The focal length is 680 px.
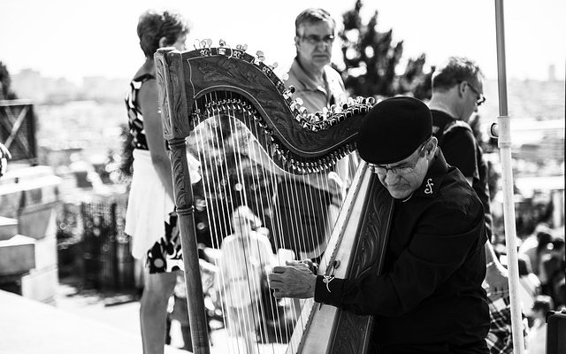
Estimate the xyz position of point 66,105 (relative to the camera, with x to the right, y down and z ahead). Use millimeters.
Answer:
(-9832, -3237, 30969)

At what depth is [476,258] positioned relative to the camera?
1.94 metres

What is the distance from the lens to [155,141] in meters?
2.48

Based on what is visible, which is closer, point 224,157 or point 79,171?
point 224,157

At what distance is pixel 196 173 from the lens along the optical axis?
204 cm

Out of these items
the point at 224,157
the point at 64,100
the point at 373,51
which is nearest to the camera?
the point at 224,157

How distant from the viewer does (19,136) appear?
671 cm

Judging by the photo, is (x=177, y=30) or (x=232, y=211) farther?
(x=177, y=30)

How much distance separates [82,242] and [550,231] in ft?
25.8

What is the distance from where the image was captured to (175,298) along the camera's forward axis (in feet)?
17.4

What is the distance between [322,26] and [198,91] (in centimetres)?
184

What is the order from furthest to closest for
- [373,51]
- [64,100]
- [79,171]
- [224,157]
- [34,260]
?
[64,100] → [79,171] → [373,51] → [34,260] → [224,157]

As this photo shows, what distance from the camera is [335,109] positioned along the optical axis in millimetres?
2250

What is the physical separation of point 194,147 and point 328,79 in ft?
6.08

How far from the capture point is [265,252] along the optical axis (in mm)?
2193

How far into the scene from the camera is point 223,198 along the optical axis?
183 centimetres

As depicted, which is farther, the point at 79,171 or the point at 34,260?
the point at 79,171

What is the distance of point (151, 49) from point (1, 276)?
326 cm

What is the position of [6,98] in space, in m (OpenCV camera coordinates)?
(-3.62, -1.03, 8.93)

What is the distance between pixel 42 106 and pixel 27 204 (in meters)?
25.8

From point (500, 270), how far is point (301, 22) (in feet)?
4.94

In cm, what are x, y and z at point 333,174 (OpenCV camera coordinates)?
(18, -1, 235)

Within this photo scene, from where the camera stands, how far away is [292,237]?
2199 millimetres
